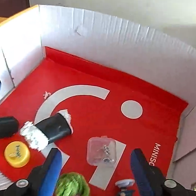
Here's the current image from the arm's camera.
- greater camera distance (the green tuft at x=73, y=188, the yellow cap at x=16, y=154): The yellow cap.
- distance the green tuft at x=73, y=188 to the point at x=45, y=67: 207 mm.
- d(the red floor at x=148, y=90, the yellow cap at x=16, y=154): 198 mm.
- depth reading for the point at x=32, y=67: 259 mm.
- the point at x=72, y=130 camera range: 201 mm.
